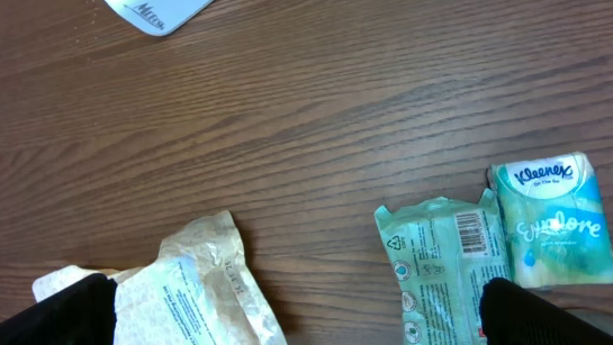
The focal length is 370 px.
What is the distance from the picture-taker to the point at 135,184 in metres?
0.342

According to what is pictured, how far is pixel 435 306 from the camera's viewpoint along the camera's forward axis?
0.228 m

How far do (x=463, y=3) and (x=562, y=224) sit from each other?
16.1 centimetres

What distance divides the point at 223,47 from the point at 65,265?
267 mm

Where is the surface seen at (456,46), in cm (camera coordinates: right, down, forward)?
(10.7, -9.0, 25.6)

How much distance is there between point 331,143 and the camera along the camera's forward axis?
0.925 feet

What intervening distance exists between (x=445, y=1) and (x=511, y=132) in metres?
0.105

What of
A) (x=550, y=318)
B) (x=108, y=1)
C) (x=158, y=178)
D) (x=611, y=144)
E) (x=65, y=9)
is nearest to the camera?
(x=550, y=318)

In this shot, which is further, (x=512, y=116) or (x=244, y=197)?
(x=244, y=197)

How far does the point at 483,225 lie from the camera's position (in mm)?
226

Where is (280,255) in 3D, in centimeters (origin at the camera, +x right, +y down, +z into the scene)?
(-2.0, 6.6, 29.1)

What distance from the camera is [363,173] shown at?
273 mm

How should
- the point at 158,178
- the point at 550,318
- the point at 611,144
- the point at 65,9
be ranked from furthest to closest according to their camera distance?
the point at 65,9 → the point at 158,178 → the point at 611,144 → the point at 550,318

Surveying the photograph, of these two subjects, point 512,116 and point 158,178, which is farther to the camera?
point 158,178

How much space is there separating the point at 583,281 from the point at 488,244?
0.164 feet

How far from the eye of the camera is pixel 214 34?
0.322 m

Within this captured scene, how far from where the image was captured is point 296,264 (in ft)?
0.940

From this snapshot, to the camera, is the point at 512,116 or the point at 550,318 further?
the point at 512,116

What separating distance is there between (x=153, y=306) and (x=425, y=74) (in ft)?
0.851

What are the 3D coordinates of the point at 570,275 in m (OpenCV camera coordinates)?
(0.149, 0.058, 0.205)

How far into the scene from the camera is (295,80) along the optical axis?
29.4cm

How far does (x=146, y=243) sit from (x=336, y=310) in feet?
0.599

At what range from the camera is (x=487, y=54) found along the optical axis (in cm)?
24.9
